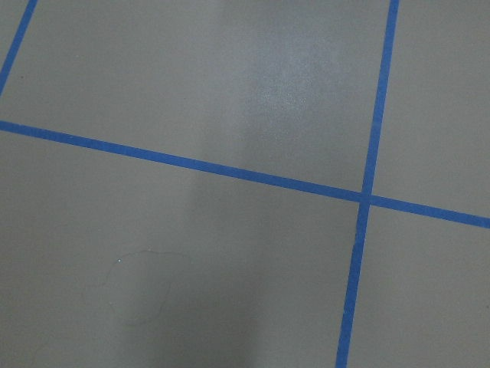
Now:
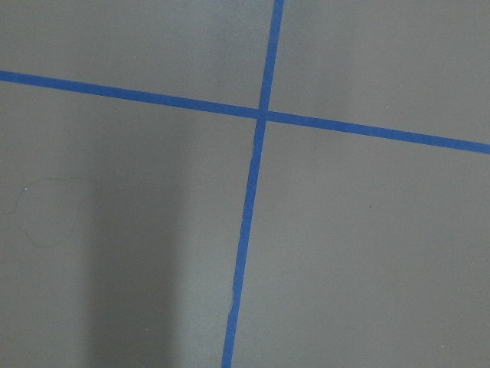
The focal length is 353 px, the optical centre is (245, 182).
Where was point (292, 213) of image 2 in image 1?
[398, 308]
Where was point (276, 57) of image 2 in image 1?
[379, 143]
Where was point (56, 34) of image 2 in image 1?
[169, 112]
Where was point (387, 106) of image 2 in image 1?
out of view
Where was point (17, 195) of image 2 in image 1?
[110, 267]
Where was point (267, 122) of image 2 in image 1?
[371, 206]
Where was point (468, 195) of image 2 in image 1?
out of view
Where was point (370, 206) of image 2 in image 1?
[487, 306]
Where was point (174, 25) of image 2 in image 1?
[281, 109]
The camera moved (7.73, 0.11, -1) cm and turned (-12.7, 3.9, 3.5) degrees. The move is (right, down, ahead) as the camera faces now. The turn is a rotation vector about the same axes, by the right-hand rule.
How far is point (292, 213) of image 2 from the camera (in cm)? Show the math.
Same point in image 1: (398, 308)
Lens distortion: small
With the camera's turn undone = (398, 308) rotated by (12.7, -3.9, -3.5) degrees = (368, 215)
Parallax in x = 368 − 292 = 76 px
Pixels from centre = 368 − 245 = 123 px
Depth = (focal length × move right − pixels from centre × move ahead) ÷ parallax = (353 × 7.73 − 123 × (-1)) ÷ 76 = (2728.69 − (-123)) ÷ 76 = 2851.69 ÷ 76 = 37.5 cm
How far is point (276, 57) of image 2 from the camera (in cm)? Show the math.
Same point in image 1: (379, 143)
Lens distortion: small
With the camera's turn undone = (379, 143) rotated by (12.7, -3.9, -3.5) degrees = (353, 55)
Parallax in x = 353 − 276 = 77 px
Pixels from centre = 353 − 245 = 108 px
Depth = (focal length × move right − pixels from centre × move ahead) ÷ parallax = (353 × 7.73 − 108 × (-1)) ÷ 77 = (2728.69 − (-108)) ÷ 77 = 2836.69 ÷ 77 = 36.8 cm
